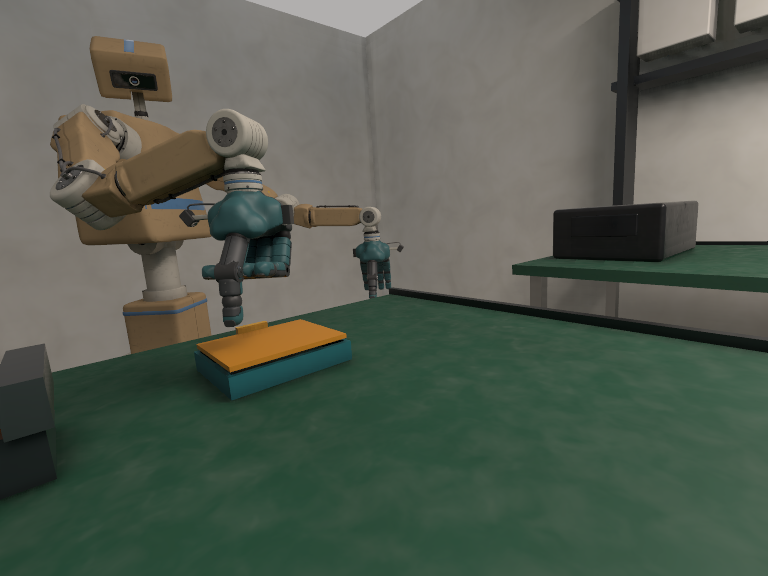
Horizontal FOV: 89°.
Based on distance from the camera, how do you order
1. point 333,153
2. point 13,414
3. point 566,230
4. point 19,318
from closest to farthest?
1. point 13,414
2. point 566,230
3. point 19,318
4. point 333,153

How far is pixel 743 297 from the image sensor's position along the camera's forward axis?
236.4 centimetres

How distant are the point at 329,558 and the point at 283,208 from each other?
0.483m

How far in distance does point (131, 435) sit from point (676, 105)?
10.572 feet

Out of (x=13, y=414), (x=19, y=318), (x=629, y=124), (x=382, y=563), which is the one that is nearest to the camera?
(x=382, y=563)

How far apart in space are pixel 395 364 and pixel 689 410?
1.332ft

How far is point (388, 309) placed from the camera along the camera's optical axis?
109.0 centimetres

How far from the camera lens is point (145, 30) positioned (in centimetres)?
312.3

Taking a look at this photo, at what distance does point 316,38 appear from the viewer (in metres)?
4.096

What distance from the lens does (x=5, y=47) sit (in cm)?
262.5

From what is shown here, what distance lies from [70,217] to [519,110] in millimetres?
3636

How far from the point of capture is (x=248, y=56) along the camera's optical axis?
366.2cm

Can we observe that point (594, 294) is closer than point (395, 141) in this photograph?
Yes

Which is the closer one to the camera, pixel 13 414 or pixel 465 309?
pixel 13 414

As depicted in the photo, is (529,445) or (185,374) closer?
(529,445)

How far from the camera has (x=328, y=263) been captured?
14.581ft

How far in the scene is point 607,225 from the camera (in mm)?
1844

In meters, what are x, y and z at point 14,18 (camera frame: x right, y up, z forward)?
(-2.515, 1.834, 2.640)

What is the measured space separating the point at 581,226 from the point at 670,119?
128.1cm

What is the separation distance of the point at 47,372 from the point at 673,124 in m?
3.238

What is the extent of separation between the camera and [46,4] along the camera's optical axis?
107.72 inches

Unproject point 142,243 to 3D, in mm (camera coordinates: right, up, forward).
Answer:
(-732, 135, 1175)

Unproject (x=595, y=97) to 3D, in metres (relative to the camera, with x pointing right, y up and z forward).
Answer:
(1.524, 1.373, 2.794)
